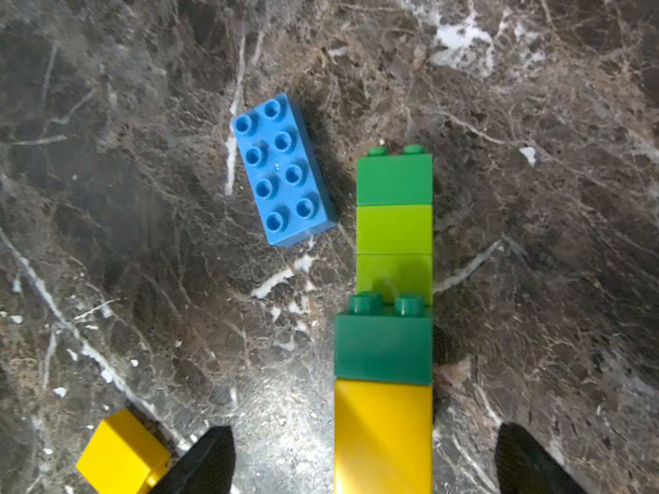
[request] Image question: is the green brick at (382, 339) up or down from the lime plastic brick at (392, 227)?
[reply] Down
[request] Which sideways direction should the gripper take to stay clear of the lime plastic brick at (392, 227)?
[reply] Left
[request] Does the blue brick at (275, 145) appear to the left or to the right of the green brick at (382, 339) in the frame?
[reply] Left
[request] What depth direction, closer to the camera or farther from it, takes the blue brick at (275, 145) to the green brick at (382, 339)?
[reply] Closer
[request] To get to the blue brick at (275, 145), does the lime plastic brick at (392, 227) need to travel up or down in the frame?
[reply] Up
